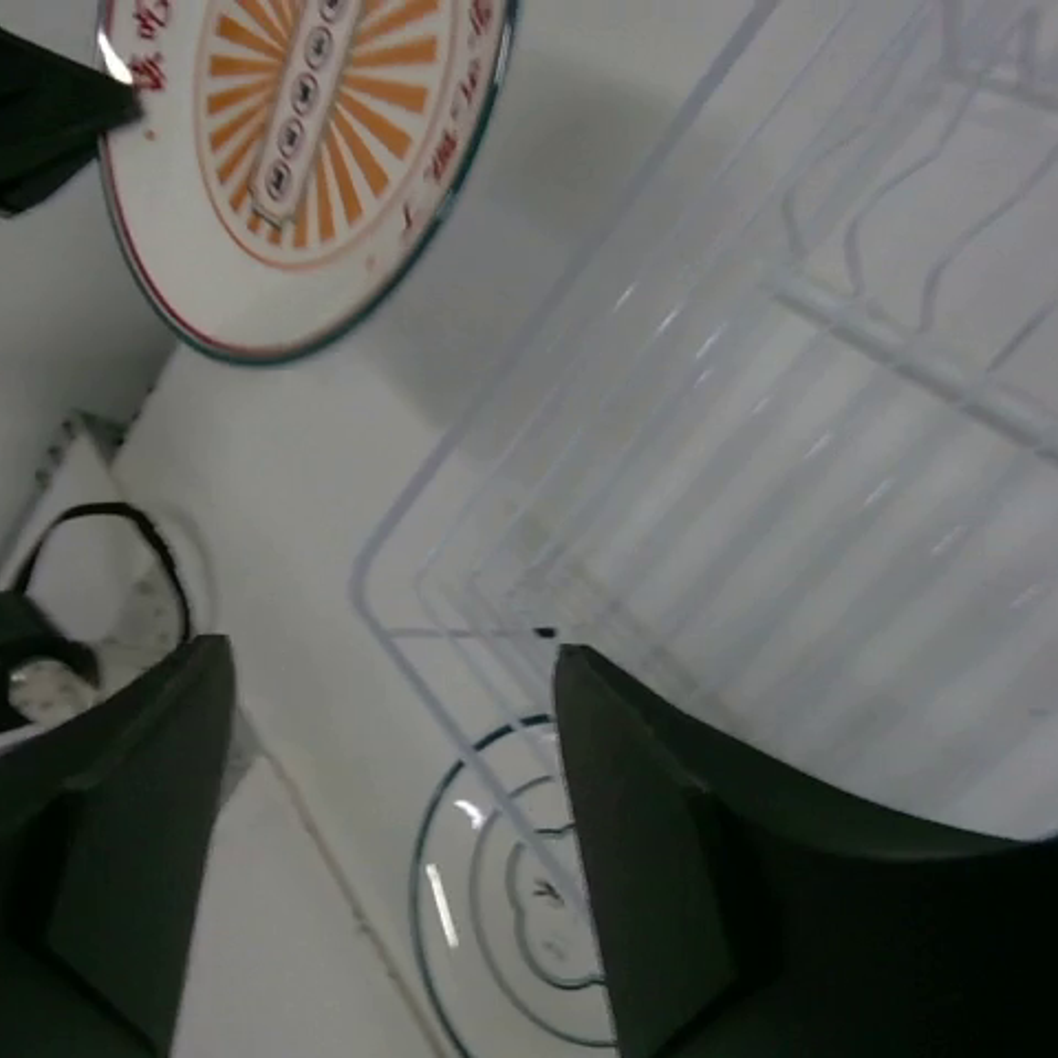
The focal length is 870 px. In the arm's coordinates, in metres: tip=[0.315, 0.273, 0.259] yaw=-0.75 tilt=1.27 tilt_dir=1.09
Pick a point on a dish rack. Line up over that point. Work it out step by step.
Dish rack: pixel (772, 463)
Spot straight below the gripper: (834, 749)
Offset right in the picture ≈ -0.006 m
Offset up in the picture ≈ 0.123 m
Picture right, in the arm's axes = (cos(yaw), sin(yaw)) = (cos(-0.75), sin(-0.75)) = (0.732, -0.682)
Picture up, in the arm's axes = (-sin(yaw), cos(yaw)) = (0.682, 0.732)
Move = offset right × picture right + offset up × picture up = -0.006 × (0.732, -0.682) + 0.123 × (0.682, 0.732) = (0.079, 0.094) m
Goal = tip + move = (0.315, 0.273) + (0.079, 0.094) = (0.394, 0.367) m
Distance to move = √(0.079² + 0.094²) = 0.123 m
Already lined up (within 0.02 m)? 0.123 ≥ 0.02, so no
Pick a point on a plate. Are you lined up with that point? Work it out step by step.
Plate: pixel (292, 166)
Spot straight below the gripper: (834, 749)
Offset right in the picture ≈ -0.078 m
Offset up in the picture ≈ 0.178 m
Picture right, in the arm's axes = (cos(yaw), sin(yaw)) = (cos(-0.75), sin(-0.75)) = (0.732, -0.682)
Picture up, in the arm's axes = (-sin(yaw), cos(yaw)) = (0.682, 0.732)
Move = offset right × picture right + offset up × picture up = -0.078 × (0.732, -0.682) + 0.178 × (0.682, 0.732) = (0.064, 0.183) m
Goal = tip + move = (0.315, 0.273) + (0.064, 0.183) = (0.379, 0.456) m
Distance to move = √(0.064² + 0.183²) = 0.194 m
Lined up (within 0.02 m)? 0.194 ≥ 0.02, so no
